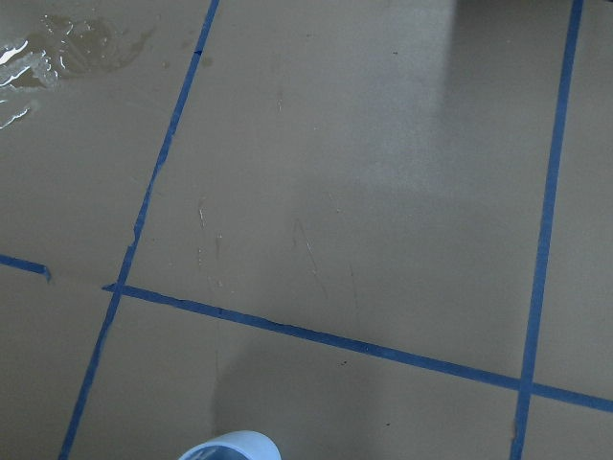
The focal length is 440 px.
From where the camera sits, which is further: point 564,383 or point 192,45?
point 192,45

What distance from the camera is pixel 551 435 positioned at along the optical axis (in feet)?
1.224

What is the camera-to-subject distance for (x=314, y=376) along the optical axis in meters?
0.409

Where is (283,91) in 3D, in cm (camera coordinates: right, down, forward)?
(-2.7, -15.0, 48.5)

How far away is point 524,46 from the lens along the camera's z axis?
460mm

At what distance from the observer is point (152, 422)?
417 millimetres

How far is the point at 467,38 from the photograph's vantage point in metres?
0.471

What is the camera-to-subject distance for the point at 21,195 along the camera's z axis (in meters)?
0.495

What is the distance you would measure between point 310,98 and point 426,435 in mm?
349

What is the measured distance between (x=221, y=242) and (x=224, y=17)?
27.0 cm

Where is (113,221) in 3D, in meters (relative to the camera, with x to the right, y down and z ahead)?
(-0.207, -0.007, 0.473)

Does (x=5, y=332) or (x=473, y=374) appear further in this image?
(x=5, y=332)

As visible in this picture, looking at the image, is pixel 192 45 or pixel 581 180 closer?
pixel 581 180

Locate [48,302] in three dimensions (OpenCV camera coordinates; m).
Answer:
(-0.270, 0.077, 0.460)

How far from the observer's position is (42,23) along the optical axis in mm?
551

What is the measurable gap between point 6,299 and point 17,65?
28.7cm

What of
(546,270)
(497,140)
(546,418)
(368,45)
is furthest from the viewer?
(368,45)

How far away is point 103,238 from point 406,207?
1.040 ft

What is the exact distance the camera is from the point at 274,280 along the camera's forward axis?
1.428 feet

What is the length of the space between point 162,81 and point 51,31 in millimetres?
174

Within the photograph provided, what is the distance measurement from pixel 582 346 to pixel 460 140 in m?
0.219

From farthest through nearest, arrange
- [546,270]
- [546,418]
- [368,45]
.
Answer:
[368,45]
[546,270]
[546,418]

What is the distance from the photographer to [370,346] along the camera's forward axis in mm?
409
